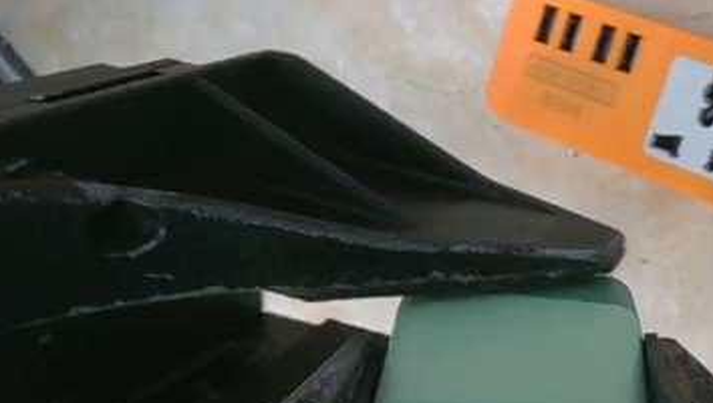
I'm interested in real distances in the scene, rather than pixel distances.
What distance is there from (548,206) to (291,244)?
0.05 meters

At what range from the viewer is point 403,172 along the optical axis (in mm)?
168

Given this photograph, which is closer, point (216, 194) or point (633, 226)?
point (216, 194)

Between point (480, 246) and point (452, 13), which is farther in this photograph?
point (452, 13)

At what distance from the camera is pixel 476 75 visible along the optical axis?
341mm

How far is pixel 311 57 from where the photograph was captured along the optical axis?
38.8cm

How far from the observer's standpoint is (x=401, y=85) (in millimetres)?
362

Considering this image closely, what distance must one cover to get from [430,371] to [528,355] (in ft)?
0.05

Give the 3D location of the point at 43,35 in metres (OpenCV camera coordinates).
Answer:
(-0.154, -0.084, 0.486)

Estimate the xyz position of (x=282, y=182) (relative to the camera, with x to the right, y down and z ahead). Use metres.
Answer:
(-0.012, -0.003, 0.158)

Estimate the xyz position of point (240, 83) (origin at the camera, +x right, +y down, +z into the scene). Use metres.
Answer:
(-0.021, -0.022, 0.174)

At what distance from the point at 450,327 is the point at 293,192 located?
3.9 centimetres

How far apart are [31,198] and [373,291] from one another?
49mm

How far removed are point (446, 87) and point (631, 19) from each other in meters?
0.09

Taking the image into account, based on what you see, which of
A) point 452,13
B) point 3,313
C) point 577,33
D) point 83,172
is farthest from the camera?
point 452,13

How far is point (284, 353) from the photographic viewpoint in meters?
0.18

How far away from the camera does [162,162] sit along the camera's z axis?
6.36 inches

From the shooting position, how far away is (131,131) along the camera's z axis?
0.508ft

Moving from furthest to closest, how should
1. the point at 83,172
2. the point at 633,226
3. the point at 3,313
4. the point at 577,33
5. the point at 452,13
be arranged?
1. the point at 452,13
2. the point at 633,226
3. the point at 577,33
4. the point at 83,172
5. the point at 3,313

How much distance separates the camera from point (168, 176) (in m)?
0.16

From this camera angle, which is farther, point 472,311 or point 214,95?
point 214,95

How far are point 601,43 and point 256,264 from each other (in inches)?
7.28

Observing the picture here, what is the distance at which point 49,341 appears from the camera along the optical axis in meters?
0.15
